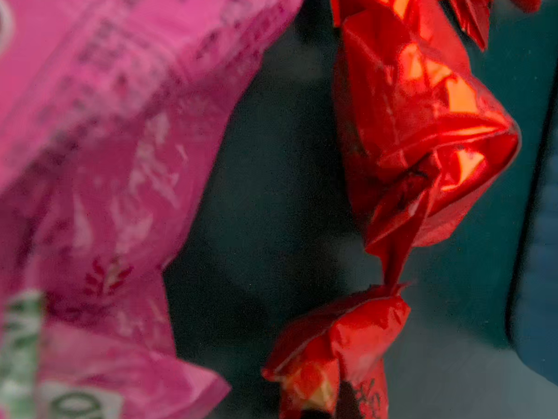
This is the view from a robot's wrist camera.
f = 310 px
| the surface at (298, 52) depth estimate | 0.108 m |
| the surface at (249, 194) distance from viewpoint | 0.107 m |
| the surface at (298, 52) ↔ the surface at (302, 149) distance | 0.030 m |
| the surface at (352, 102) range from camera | 0.095 m |
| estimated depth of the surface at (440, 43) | 0.097 m |
